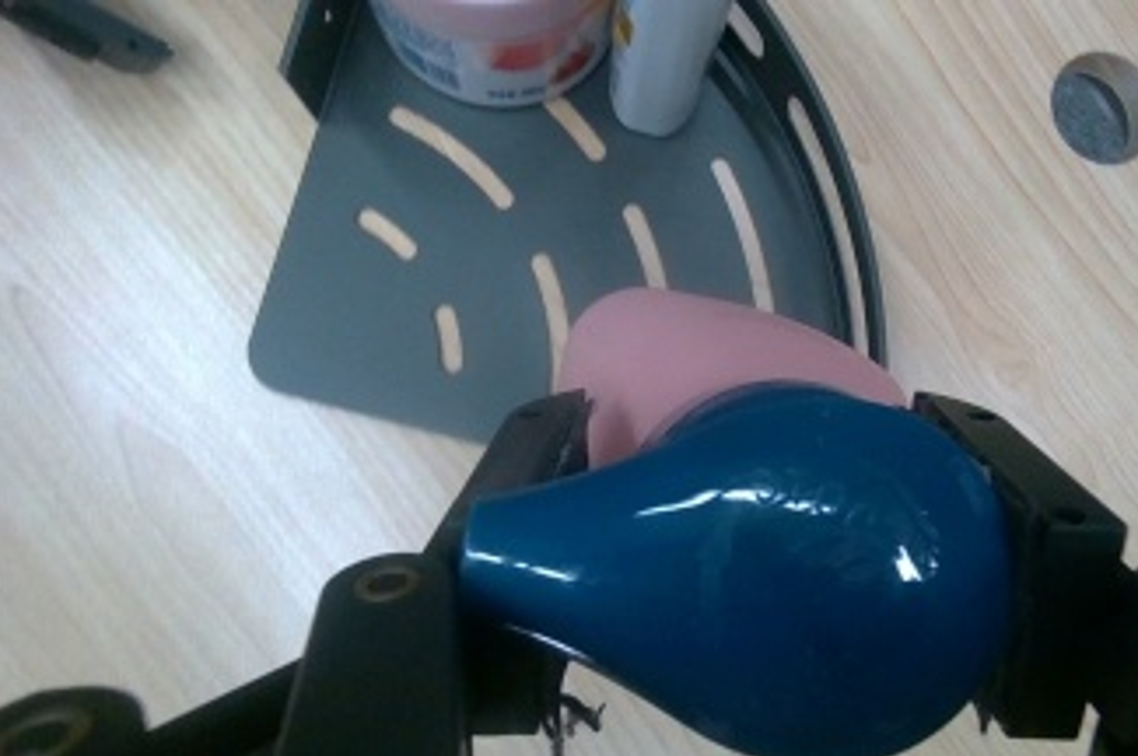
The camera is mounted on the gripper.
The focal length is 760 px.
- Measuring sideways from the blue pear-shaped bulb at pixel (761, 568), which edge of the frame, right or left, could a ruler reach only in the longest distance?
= left
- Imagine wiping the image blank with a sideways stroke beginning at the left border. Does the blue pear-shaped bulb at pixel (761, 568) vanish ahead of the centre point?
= no
